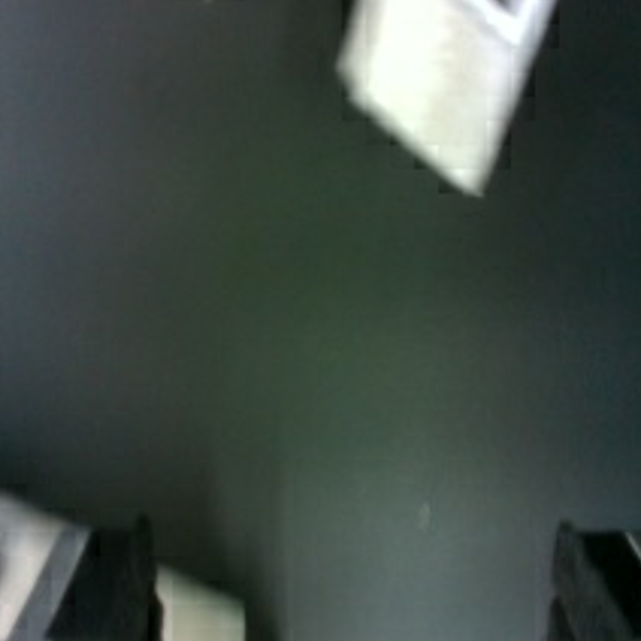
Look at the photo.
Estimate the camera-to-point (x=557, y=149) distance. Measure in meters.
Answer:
0.138 meters
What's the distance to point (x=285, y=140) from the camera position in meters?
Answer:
0.131 meters
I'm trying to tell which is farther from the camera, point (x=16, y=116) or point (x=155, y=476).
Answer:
Point (x=155, y=476)
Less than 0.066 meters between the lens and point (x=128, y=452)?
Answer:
No
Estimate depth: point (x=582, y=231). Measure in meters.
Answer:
0.146 meters
